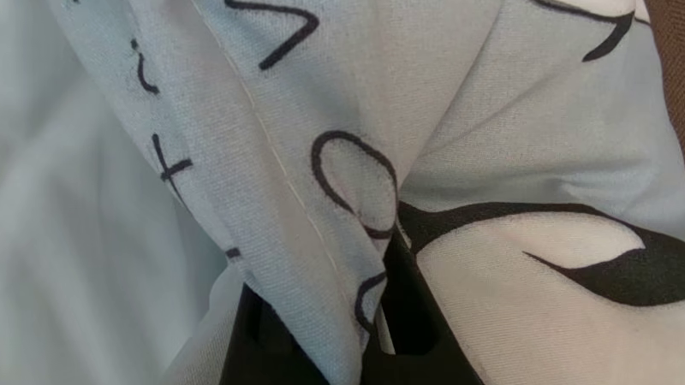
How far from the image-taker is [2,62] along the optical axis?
212mm

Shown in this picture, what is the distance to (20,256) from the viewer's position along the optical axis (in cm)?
19.6

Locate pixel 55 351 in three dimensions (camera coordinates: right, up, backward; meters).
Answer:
(-0.109, -0.060, -0.197)

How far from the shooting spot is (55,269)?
20.7 centimetres

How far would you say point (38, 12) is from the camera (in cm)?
22.3

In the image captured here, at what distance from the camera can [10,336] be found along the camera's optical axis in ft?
0.606

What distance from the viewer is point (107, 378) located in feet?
0.696

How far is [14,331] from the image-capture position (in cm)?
18.6

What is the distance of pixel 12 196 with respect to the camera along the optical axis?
200mm

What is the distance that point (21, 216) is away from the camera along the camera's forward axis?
0.201m
